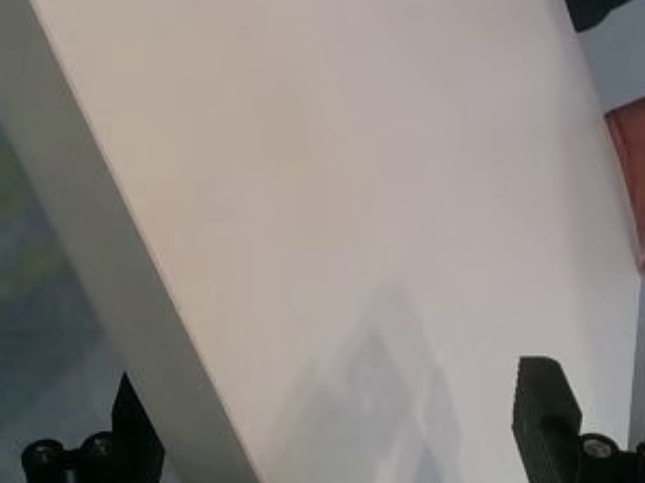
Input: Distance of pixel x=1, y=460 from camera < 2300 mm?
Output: Yes.
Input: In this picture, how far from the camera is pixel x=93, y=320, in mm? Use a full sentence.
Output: The distance from the camera to pixel x=93, y=320 is 1121 mm.
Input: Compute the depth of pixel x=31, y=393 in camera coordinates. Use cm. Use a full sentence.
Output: Pixel x=31, y=393 appears at a camera distance of 101.8 cm.
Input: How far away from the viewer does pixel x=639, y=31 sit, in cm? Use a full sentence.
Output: The depth of pixel x=639, y=31 is 128.5 cm.
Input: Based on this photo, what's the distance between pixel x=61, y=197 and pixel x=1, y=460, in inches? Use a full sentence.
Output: The 3D distance between pixel x=61, y=197 and pixel x=1, y=460 comes to 37.2 in.
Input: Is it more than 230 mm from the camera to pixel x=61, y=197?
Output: No.
